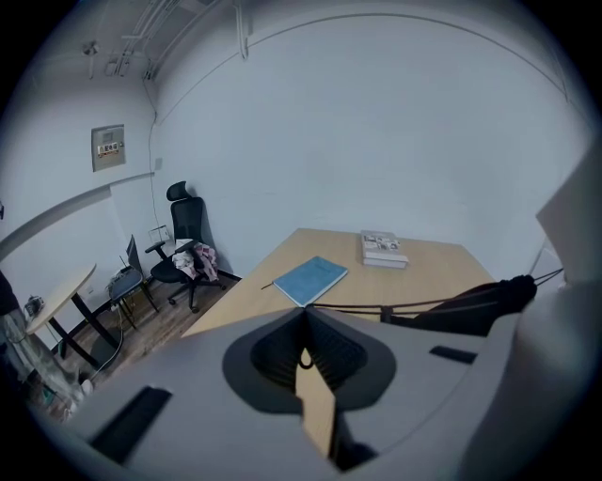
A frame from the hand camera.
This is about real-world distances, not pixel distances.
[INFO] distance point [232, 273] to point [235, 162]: 1.17 metres
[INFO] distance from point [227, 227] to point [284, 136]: 0.91 metres
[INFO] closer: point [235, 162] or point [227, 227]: point [235, 162]
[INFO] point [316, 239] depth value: 0.72 metres
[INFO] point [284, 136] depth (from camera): 0.71 metres
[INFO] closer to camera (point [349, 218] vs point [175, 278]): point [349, 218]
